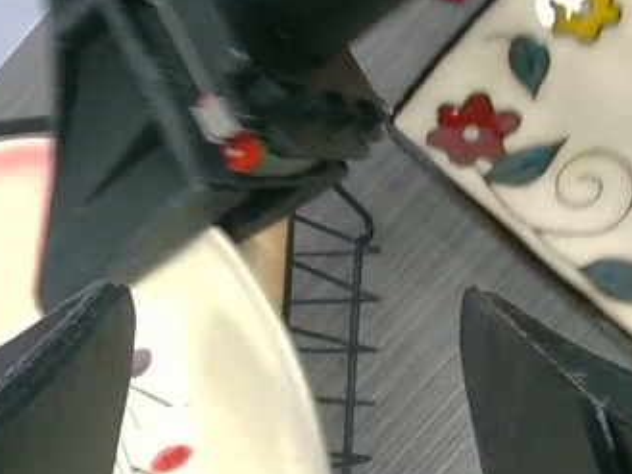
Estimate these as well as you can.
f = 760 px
Need depth of the point at (388,379) from the camera. Report lengths in centimeters.
about 40.4 cm

is the point at (481,68) further away than 16 cm from cam
Reply YES or NO.
YES

What's the depth of the point at (621,33) in this frame (centimeters)?
about 35.3 cm

checking depth order, the point at (607,210) or the point at (27,473) nearer the camera?
the point at (27,473)

What's the range from the camera to the point at (550,210) (centimeters)?
about 34.6 cm

Camera distance of the point at (6,411) (centimeters)?
about 8.7 cm

Work out how far the point at (388,379) is from the point at (481,68). Report lengths in centimeters.
about 16.8 cm

Distance from the point at (607,210) to the point at (6,411) (centimeters)?
about 30.4 cm

